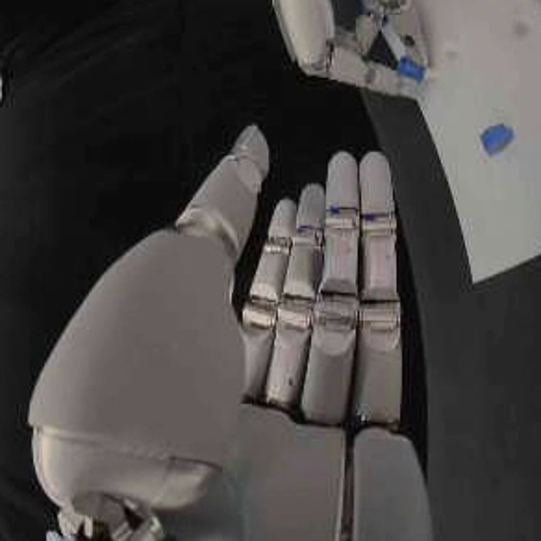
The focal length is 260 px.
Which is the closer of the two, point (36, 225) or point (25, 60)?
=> Point (36, 225).
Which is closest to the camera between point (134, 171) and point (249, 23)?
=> Point (134, 171).
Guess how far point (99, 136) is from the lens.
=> 662 mm.
